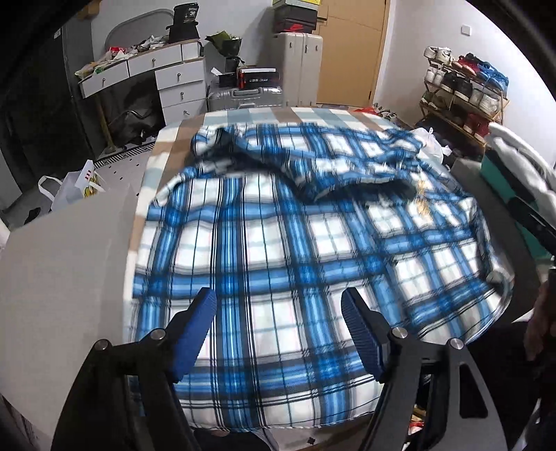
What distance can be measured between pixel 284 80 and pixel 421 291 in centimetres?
147.3

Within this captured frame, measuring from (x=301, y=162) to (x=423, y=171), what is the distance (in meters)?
0.280

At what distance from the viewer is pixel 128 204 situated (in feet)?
0.742

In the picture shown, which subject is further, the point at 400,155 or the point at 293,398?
the point at 400,155

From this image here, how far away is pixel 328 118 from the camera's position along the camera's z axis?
468 mm

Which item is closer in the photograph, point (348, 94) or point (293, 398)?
point (293, 398)

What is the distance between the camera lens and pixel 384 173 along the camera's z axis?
273 mm

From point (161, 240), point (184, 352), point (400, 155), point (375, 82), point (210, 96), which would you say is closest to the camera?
point (184, 352)

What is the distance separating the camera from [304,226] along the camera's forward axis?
251 mm

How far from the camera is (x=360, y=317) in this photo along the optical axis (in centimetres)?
8.5

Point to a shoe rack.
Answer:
(466, 90)

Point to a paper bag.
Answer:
(73, 187)

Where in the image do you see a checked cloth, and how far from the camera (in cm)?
(243, 115), 44.1 cm

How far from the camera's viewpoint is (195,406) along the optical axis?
11.8 cm

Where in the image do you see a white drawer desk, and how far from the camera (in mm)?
(174, 80), 1005 mm

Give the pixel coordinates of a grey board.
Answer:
[70,260]

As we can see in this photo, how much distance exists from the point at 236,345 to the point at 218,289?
0.186 ft

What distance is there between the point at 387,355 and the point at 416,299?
168mm

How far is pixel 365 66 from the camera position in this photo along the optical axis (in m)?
1.544

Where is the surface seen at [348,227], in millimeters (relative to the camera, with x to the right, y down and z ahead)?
(84, -10, 254)

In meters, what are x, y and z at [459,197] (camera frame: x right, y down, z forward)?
(0.364, -0.077, 0.315)

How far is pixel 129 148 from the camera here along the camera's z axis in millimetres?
1258
